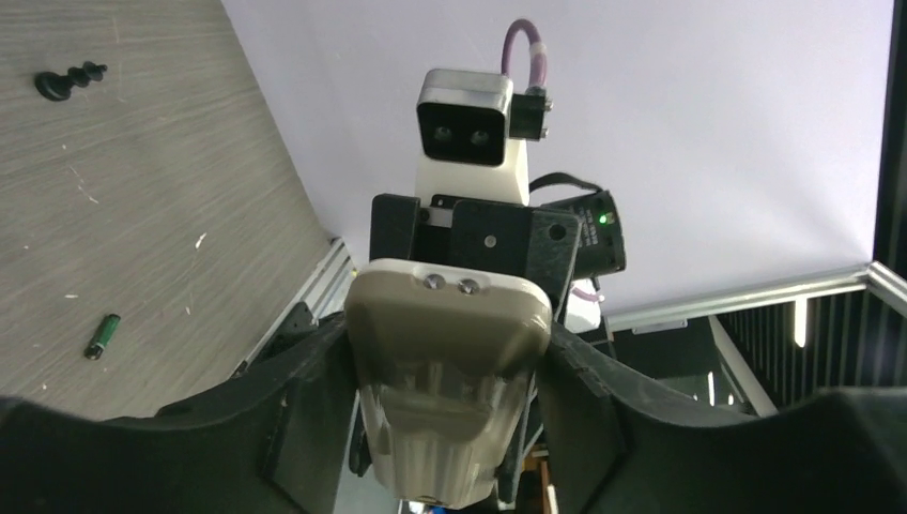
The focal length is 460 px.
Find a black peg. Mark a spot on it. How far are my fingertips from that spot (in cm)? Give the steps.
Where the fingertips would meet: at (443, 315), depth ≈ 14.9 cm
Black peg: at (66, 81), depth ≈ 40.9 cm
Ahead = object depth - fingertip depth = 40.9 - 14.9 = 26.0 cm
Right of the fingertips ≈ -34.3 cm
Down from the fingertips ≈ -17.6 cm
Total distance = sqrt(ahead^2 + right^2 + down^2) = sqrt(26.0^2 + (-34.3)^2 + (-17.6)^2) = 46.5 cm
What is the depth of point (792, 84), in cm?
69.3
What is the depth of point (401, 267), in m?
0.115
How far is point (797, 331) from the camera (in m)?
2.966
